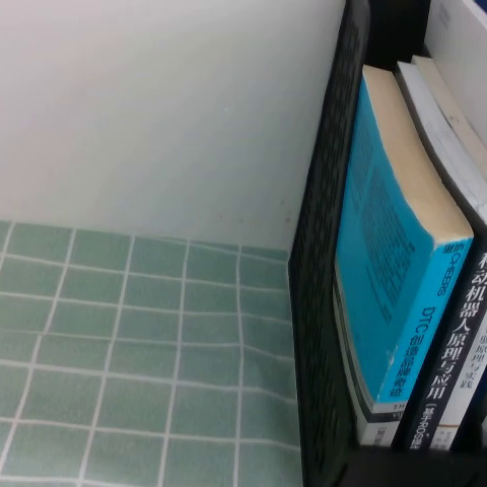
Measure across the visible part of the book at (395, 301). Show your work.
Real size ≈ 17.6 cm
Edge pixels: (375, 445), (419, 140)
Size in the image = √((419 - 375)² + (445 - 140)²) = 308 px
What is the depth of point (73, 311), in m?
0.520
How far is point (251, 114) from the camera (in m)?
0.540
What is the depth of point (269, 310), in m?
0.584
